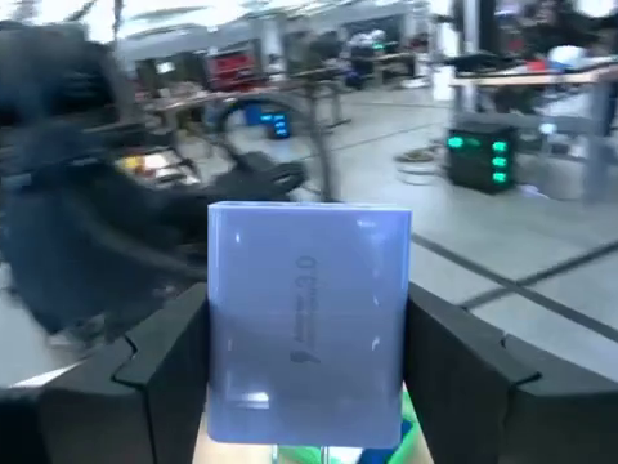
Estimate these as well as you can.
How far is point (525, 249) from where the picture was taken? About 2.534 m.
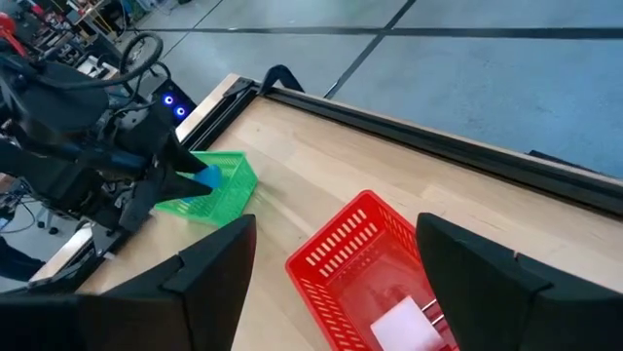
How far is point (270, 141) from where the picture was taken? About 0.547 m.
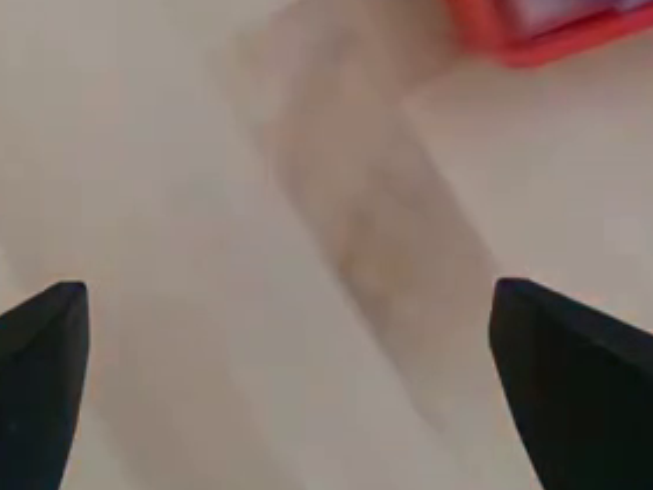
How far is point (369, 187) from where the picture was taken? About 0.258 m.
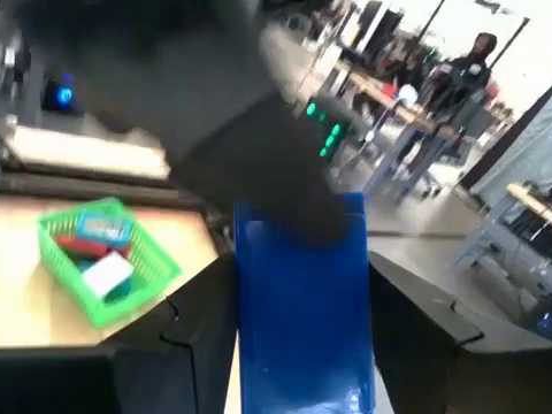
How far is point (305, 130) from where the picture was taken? About 0.089 m.
